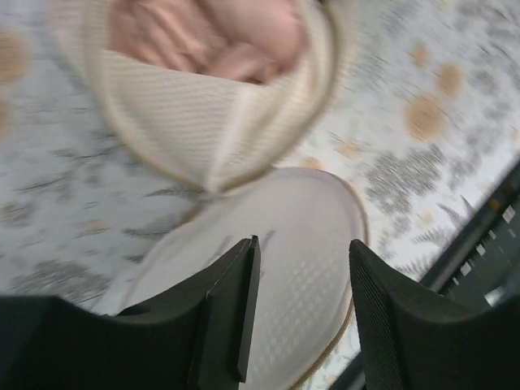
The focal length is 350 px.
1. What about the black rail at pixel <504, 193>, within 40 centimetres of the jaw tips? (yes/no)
Yes
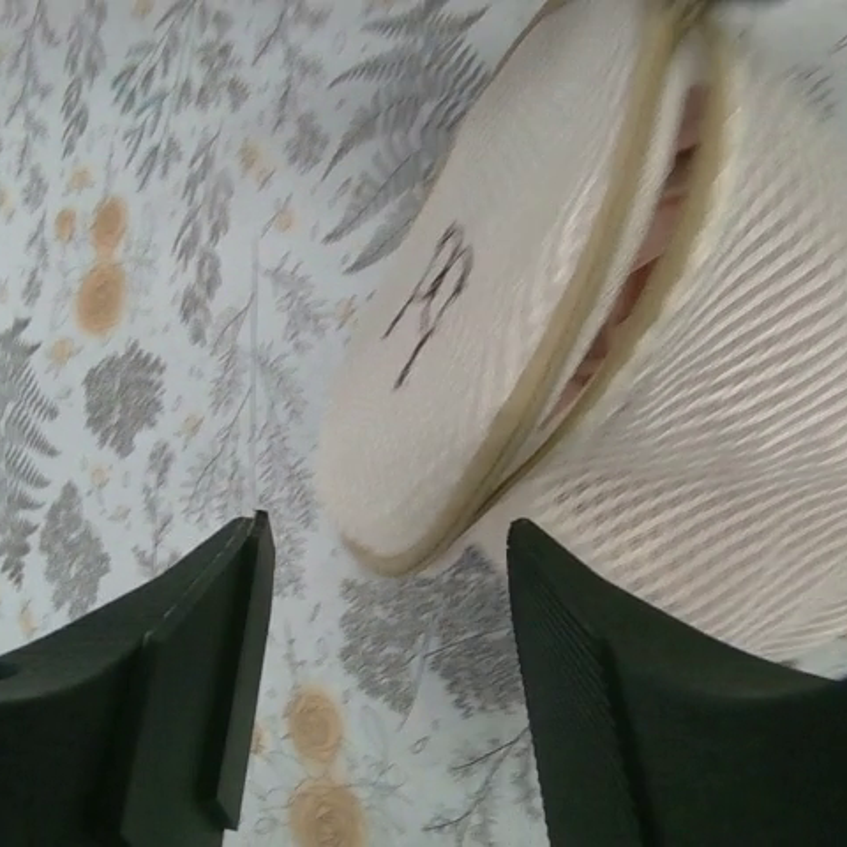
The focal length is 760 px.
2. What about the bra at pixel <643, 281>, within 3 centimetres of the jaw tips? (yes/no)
No
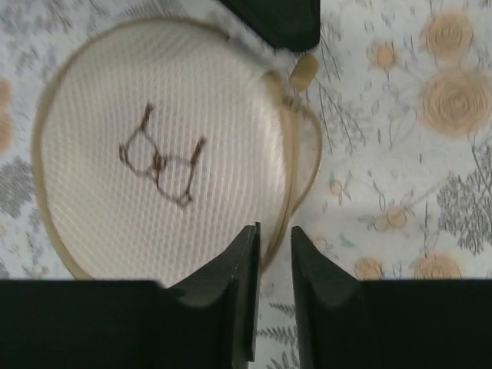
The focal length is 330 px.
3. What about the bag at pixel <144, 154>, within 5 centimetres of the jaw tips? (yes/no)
No
